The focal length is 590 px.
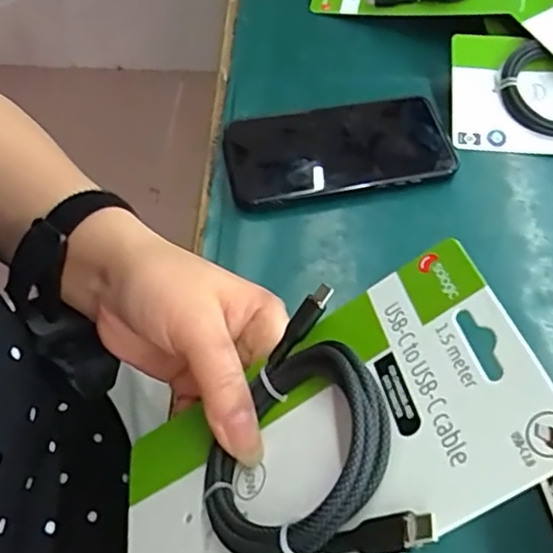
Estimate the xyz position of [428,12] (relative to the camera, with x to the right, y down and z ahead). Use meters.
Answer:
(0.129, -0.224, 0.474)

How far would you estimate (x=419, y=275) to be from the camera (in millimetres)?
242

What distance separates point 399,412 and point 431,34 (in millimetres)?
367

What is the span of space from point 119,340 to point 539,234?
273 millimetres

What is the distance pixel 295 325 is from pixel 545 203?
237mm

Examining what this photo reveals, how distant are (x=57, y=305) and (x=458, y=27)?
1.232ft

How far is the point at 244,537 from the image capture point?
0.720 ft

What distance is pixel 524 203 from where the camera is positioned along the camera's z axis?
0.397 meters

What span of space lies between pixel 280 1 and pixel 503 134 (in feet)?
0.806

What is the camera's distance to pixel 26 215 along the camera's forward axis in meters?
0.343

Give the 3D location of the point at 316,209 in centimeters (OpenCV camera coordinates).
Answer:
(2.7, -4.6, 39.7)

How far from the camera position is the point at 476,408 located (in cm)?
19.9

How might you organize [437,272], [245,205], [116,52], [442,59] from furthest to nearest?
[116,52]
[442,59]
[245,205]
[437,272]

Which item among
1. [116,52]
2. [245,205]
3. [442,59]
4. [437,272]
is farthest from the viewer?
[116,52]

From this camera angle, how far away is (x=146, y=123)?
160.6cm

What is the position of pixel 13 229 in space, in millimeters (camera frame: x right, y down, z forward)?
(-147, -27, 341)

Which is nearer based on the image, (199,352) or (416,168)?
(199,352)

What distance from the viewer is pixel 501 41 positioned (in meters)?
0.436

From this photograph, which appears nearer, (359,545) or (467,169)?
(359,545)

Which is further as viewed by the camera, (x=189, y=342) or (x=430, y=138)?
(x=430, y=138)

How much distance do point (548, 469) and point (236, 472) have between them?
0.395 feet

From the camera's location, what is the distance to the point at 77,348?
320 mm

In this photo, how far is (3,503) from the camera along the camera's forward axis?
27.1 centimetres
